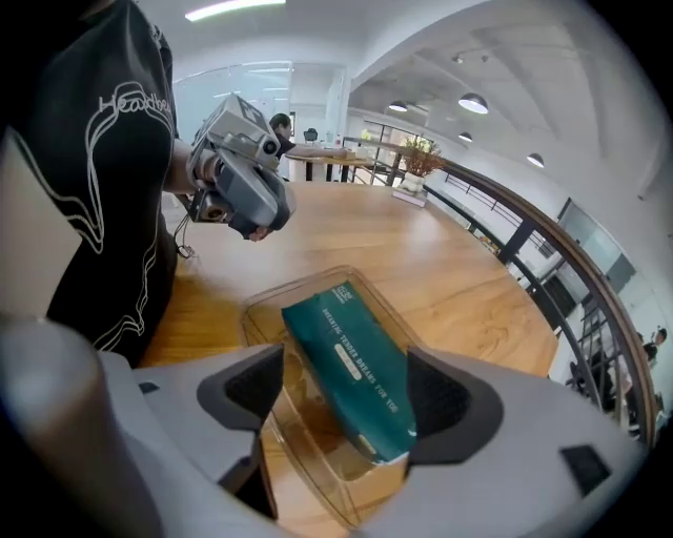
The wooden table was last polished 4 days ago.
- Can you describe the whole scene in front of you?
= A wooden table holds a clear plastic tray with a green packet in it, between your gripper's jaws. A person in a black top with white line patterns stands to the left, holding a grey device. Behind them is a bright white interior with hanging lamps, a curved railing and other people in the background.
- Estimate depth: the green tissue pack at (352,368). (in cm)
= 13.2
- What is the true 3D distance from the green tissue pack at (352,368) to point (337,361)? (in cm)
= 1.6
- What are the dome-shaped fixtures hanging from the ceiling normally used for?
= Lighting the room
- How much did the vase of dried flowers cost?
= Can't tell from the photo
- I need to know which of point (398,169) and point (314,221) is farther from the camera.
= point (398,169)
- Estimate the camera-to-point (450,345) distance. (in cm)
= 23.9
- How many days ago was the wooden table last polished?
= The wooden table was last polished 4 days ago.
